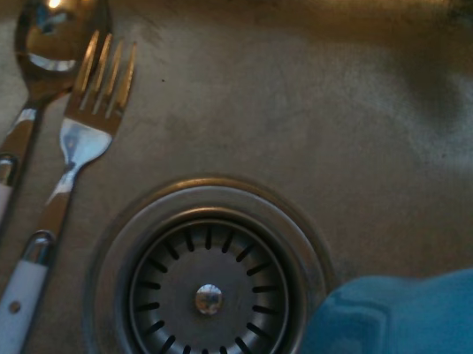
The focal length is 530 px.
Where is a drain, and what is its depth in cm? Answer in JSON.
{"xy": [209, 287], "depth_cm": 26.8}
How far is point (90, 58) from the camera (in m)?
0.283
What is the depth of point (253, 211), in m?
0.272
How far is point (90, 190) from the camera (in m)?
0.271
